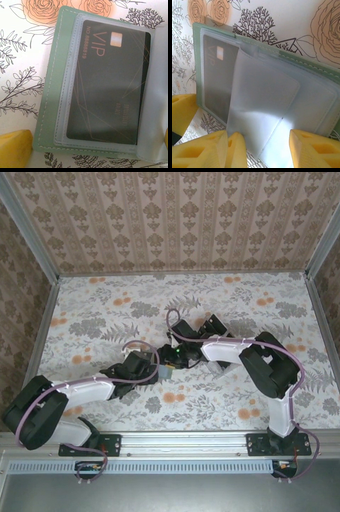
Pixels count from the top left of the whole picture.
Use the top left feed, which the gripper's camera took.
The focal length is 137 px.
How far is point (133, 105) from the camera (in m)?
0.097
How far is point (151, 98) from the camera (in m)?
0.097
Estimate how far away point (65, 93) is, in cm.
9.3
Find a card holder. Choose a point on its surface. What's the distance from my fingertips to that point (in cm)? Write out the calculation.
Where the fingertips would meet: pixel (98, 134), depth ≈ 9.4 cm
Card holder: pixel (49, 105), depth ≈ 9.2 cm
Forward = object depth - fingertip depth = 9.2 - 9.4 = -0.2 cm
Right of the fingertips ≈ -3.3 cm
Down from the fingertips ≈ -2.0 cm
Total distance = sqrt(forward^2 + right^2 + down^2) = sqrt((-0.2)^2 + (-3.3)^2 + (-2.0)^2) = 3.9 cm
